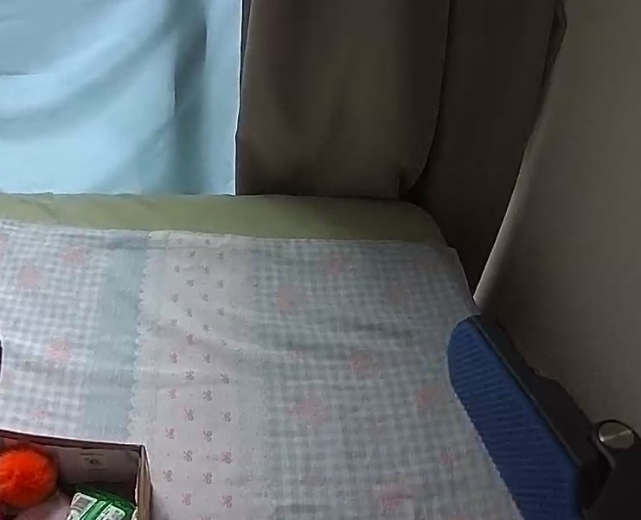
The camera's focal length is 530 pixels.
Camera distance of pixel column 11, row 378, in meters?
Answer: 0.647 m.
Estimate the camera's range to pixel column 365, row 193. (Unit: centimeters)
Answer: 106.2 cm.
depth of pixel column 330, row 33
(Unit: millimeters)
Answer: 829 mm.
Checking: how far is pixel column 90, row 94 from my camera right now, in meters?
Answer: 1.042 m.
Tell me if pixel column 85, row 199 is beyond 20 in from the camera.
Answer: Yes.
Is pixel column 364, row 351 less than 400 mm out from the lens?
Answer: No.
